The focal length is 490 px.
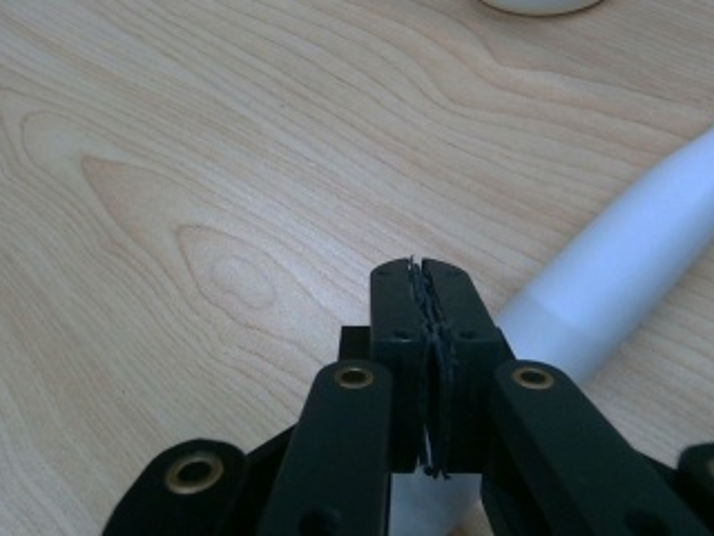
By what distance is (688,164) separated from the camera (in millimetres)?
135

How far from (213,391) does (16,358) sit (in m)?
0.07

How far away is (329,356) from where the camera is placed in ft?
0.44

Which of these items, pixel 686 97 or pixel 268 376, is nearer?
pixel 268 376

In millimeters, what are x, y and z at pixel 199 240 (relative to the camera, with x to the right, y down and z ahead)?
(-51, -9, 158)

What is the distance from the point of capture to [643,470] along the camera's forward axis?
0.05 meters

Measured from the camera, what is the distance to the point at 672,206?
12.7 centimetres

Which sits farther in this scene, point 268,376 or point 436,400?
point 268,376

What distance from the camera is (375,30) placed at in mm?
193

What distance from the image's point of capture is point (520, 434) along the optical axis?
60 mm

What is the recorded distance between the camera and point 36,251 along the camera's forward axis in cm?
16.6

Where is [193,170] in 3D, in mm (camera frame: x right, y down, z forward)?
(-58, -34, 172)

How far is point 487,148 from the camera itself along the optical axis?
15.7 centimetres

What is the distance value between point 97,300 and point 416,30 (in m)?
0.15

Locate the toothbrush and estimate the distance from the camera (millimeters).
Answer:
[650, 235], 123 millimeters

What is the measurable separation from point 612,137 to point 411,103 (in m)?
0.07

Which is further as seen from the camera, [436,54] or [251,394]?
[436,54]

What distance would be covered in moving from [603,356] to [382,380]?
0.07 meters
